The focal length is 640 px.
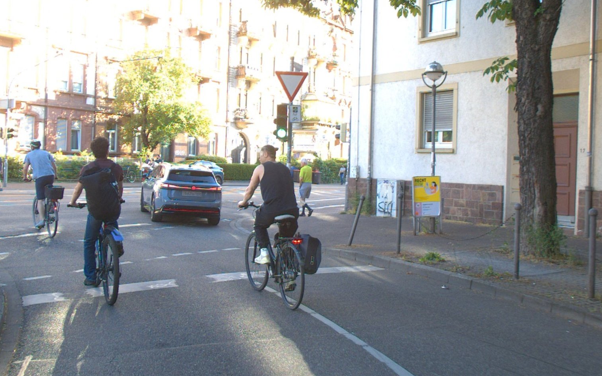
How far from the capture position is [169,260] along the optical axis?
34.0 feet

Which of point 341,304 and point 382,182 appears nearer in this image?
point 341,304

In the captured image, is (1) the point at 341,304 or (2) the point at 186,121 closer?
(1) the point at 341,304

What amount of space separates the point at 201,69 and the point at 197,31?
3.25 metres

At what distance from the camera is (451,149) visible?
17.4 meters

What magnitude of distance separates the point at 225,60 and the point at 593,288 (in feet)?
167

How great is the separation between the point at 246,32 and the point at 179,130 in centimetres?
1664

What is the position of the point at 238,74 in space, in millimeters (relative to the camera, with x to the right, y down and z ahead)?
(-5587, -9737, 57498)

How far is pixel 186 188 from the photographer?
1656 cm

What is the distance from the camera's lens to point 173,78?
142 ft

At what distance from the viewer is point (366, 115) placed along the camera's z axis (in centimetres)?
2012

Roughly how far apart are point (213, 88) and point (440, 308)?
163 ft

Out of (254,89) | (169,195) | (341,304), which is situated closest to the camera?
(341,304)

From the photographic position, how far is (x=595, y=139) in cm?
1380

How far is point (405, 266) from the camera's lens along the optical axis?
10652mm

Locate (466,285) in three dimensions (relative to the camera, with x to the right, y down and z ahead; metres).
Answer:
(2.35, 1.32, 9.27)

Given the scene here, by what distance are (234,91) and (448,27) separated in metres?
39.9

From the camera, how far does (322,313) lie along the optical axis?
6935 mm

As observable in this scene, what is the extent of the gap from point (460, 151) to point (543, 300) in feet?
31.6

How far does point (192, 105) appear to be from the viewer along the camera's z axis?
45224 millimetres

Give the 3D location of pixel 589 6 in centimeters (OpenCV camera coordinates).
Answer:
(628, -377, 1398)

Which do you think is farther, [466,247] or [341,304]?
[466,247]

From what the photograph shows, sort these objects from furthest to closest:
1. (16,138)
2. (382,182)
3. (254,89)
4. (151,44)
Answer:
(254,89) → (151,44) → (16,138) → (382,182)
